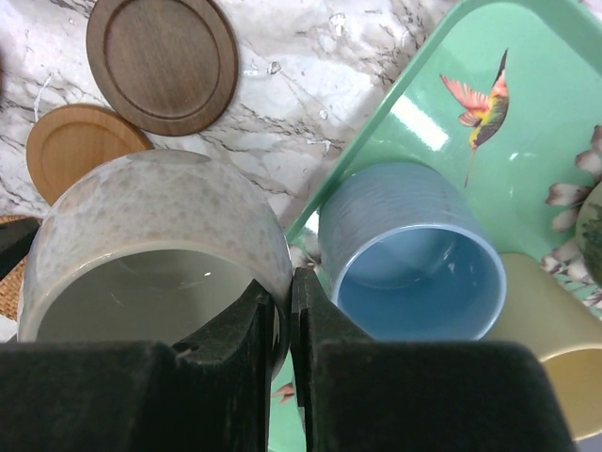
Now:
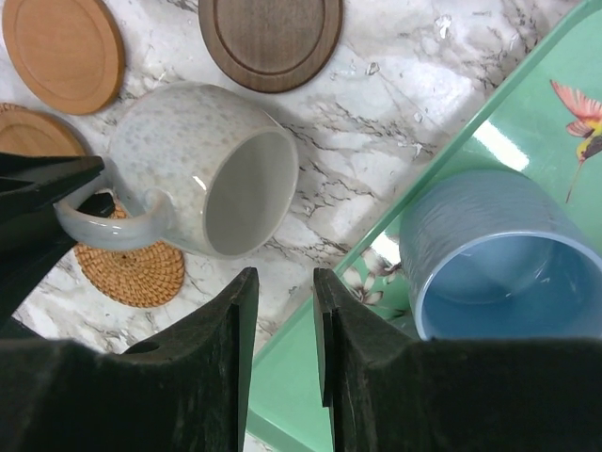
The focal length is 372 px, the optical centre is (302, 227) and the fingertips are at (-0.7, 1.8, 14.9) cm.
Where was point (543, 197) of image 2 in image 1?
[442, 187]
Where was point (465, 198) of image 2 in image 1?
[373, 192]
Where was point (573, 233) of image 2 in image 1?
[468, 223]
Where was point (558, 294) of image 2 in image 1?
[459, 276]
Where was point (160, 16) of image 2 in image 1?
[35, 14]
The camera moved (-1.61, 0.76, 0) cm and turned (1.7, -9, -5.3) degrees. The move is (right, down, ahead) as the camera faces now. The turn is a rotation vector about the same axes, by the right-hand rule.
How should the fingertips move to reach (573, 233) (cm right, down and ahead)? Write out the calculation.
Same point in image 1: (468, 223)
Lens distortion: small, but the point shifts too little to triangulate reliably
Depth by eye: about 16.8 cm
Right of the camera: about 12.4 cm
Down from the camera: about 0.2 cm
Offset = (right, down, depth) - fingertips = (12.4, 0.2, 16.8) - (-0.7, 1.8, 14.9) = (13.1, -1.6, 1.9) cm
Between the fingers? no
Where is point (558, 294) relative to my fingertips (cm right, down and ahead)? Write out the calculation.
Same point in image 1: (459, 276)
Lens distortion: too large to triangulate
Depth by eye: about 21.9 cm
Right of the camera: about 15.3 cm
Down from the camera: about 4.0 cm
Offset = (right, down, depth) - fingertips = (15.3, 4.0, 21.9) - (-0.7, 1.8, 14.9) = (16.0, 2.2, 7.0) cm
Between the fingers? no
